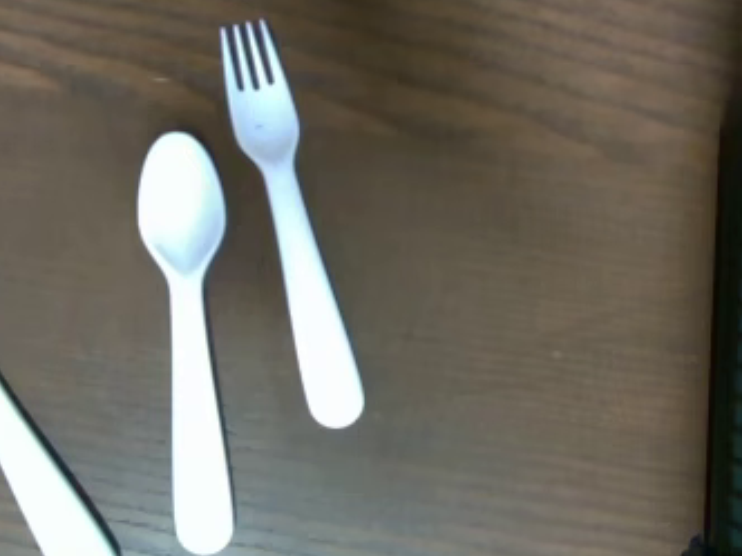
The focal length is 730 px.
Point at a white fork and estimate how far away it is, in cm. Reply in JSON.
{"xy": [260, 97], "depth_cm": 28.6}
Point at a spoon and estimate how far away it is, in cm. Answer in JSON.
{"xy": [179, 188], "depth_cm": 27.7}
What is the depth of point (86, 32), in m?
0.29
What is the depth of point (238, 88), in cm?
28.6
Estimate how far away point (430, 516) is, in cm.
28.9
